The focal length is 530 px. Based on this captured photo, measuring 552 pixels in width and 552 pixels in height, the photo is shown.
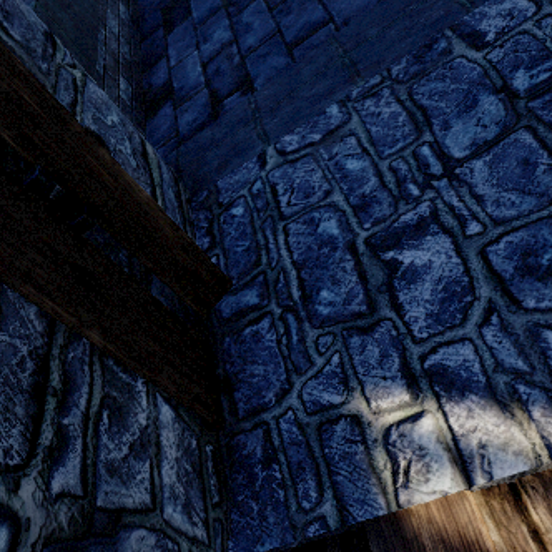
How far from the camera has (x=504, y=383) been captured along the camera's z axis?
1.64m

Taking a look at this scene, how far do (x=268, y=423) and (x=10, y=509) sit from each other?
1.09 metres

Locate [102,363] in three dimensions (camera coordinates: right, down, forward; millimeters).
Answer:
(-512, 258, 1480)

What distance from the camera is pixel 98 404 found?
53.9 inches

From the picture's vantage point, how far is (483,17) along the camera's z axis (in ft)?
8.75

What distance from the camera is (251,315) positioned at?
2.29 meters

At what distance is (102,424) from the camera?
1.34 m

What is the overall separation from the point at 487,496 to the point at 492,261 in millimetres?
762

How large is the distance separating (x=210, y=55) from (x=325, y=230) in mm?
2335

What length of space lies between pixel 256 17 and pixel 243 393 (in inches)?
116

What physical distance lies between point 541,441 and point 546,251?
620 millimetres

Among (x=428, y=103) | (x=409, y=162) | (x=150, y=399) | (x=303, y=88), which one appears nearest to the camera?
(x=150, y=399)

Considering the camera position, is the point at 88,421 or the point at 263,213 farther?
the point at 263,213

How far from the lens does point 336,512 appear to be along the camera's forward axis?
1614mm

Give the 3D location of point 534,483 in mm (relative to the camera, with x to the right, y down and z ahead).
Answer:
(672, 559, 1479)

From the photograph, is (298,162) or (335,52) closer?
(298,162)

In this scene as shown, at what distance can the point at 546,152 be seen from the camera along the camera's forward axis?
2.07 meters

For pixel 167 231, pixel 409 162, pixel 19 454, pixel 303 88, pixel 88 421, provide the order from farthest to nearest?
pixel 303 88, pixel 409 162, pixel 167 231, pixel 88 421, pixel 19 454

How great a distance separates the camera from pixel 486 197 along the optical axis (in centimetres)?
207

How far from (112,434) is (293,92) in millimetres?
2319

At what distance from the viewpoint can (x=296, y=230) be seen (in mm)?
2464

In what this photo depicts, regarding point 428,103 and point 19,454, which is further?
point 428,103

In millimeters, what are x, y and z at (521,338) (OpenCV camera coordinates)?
(705, 200, 1698)
